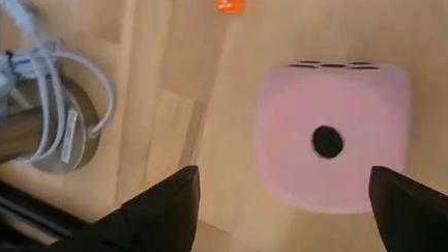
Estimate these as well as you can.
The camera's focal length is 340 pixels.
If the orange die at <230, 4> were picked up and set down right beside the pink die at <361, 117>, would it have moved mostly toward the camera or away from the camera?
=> toward the camera
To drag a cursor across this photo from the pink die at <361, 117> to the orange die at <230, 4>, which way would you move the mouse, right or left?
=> left
